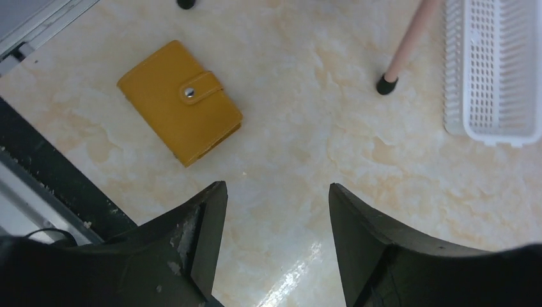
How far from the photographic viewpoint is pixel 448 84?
1.084 ft

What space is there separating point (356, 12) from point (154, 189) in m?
0.300

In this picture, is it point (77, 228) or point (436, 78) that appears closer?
point (77, 228)

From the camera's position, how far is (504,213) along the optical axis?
34.8 cm

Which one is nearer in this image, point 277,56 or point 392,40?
point 277,56

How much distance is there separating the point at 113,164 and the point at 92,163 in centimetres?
1.9

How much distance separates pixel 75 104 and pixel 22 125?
53 millimetres

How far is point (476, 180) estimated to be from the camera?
342mm

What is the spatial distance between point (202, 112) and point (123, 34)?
116 millimetres

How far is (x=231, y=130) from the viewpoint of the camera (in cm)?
28.5

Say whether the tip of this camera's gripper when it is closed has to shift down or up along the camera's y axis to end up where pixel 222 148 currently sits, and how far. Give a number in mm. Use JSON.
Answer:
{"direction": "up", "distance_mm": 24}

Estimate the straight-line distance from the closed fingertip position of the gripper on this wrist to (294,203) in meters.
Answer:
0.157

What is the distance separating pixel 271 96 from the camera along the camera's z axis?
30.1 centimetres

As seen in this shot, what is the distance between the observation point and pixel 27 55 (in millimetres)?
265

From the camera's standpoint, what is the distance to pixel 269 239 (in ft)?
0.967

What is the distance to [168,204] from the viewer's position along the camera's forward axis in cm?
27.9

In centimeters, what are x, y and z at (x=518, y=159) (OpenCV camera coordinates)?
(31.5, 0.8, 35.5)

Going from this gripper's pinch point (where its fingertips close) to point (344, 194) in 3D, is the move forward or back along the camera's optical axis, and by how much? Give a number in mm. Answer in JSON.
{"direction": "back", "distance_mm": 29}

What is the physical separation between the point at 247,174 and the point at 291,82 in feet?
0.367

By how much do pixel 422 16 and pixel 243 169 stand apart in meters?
0.209

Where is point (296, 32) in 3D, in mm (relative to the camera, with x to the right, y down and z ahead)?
(23, -136, 309)

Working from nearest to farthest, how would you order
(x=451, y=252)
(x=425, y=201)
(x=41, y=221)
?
(x=451, y=252) < (x=41, y=221) < (x=425, y=201)

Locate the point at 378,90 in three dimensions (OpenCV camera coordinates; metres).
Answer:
(0.120, -0.073, 0.319)

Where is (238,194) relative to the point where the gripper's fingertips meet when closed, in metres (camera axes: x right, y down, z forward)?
(-0.039, 0.024, 0.142)

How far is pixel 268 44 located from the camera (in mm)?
303

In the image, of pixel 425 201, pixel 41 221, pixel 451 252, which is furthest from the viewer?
pixel 425 201

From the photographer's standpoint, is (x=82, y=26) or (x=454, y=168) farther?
(x=454, y=168)
